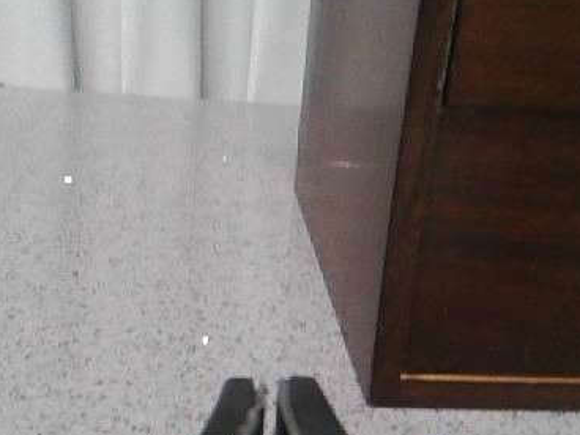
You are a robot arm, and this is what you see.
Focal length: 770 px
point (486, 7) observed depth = 24.9 cm
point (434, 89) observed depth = 25.6 cm
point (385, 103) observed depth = 28.5 cm
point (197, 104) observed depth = 73.0 cm
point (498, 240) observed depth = 27.9 cm
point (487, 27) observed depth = 25.2 cm
